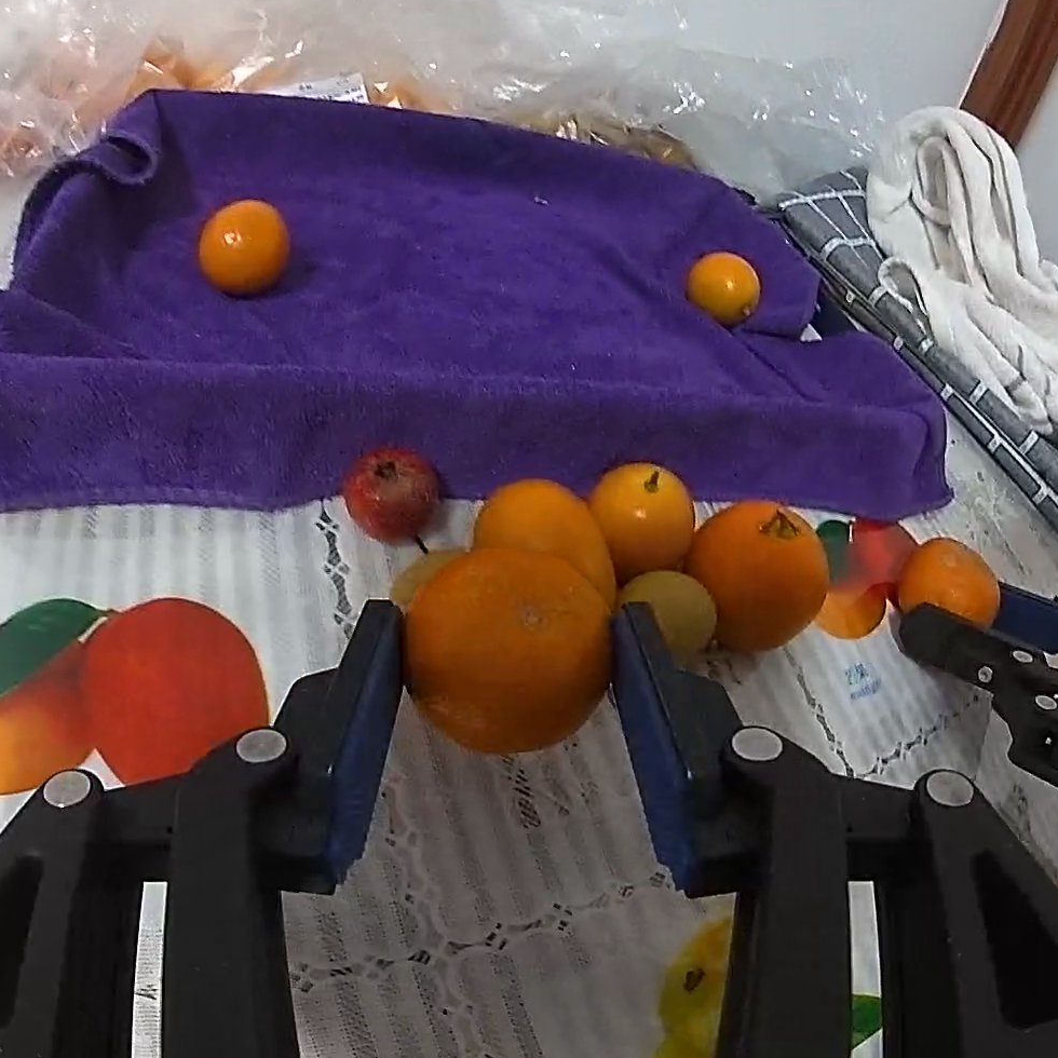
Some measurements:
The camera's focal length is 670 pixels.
1. 1 centimeter of clearance, enough for the red apple?
no
2. Could you check which is nearer to the camera, the red apple or the large orange? Tell me briefly.
The large orange is closest.
3. Give me the range from the camera to the purple towel. Tell me briefly.
22.1 centimeters from the camera.
